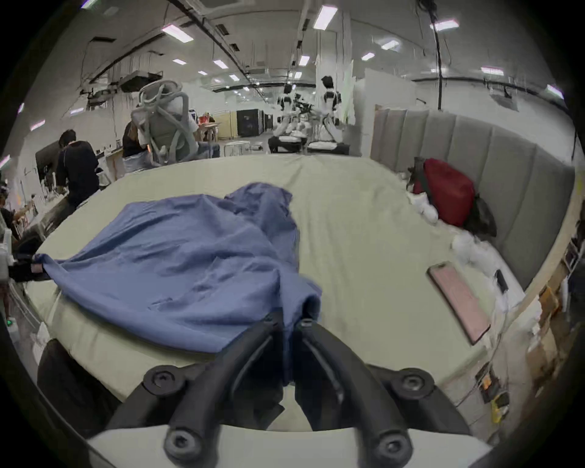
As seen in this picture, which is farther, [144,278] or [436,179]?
[436,179]

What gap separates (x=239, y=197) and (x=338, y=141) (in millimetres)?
2878

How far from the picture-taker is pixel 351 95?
8.603 ft

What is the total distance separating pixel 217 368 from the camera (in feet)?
0.168

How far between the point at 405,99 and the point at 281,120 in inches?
97.66

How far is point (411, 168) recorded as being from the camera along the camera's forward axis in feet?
1.759

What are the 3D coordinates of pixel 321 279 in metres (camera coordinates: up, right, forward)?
(-0.067, 0.043, 0.248)

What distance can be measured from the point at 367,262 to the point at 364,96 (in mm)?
3185

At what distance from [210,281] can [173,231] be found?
20.1cm

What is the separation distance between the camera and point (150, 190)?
1.860 feet

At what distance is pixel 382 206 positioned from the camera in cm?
44.3

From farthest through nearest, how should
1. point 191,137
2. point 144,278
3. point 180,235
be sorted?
1. point 191,137
2. point 180,235
3. point 144,278

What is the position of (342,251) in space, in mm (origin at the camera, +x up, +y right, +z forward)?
(-30, 88, 298)

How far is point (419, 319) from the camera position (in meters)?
0.183

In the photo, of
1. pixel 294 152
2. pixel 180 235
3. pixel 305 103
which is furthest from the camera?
pixel 294 152

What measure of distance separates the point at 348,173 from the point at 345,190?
21.5cm

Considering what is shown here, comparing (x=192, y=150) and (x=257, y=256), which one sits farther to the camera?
(x=192, y=150)

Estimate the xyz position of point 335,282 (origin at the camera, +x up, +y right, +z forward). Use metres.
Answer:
(-0.071, 0.063, 0.244)

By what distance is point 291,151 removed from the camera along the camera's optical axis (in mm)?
3438

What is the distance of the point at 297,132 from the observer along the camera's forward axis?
142.04 inches

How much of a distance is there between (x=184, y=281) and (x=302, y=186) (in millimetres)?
437

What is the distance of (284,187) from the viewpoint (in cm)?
53.1

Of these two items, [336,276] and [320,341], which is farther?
[336,276]
